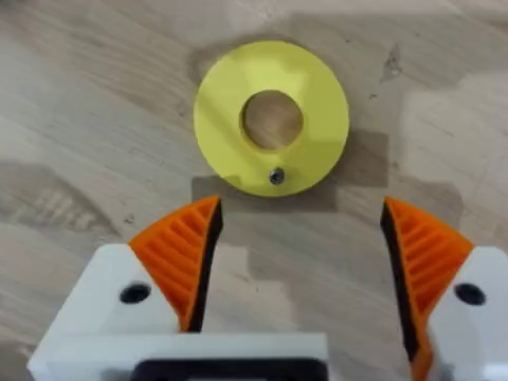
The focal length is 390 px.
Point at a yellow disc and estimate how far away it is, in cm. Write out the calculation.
Position in the image: (269, 65)
Edge pixels: (271, 41), (271, 196)
Apparent size = 196 - 41 = 155 px
Actual size ≈ 8.7 cm
Distance from the camera = focal length · actual size / apparent size = 390 · 8.7 / 155 = 21.9 cm
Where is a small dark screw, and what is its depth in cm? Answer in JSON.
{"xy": [276, 178], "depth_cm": 22.5}
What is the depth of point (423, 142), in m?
0.238
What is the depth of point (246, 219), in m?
0.255
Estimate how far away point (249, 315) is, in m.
0.276
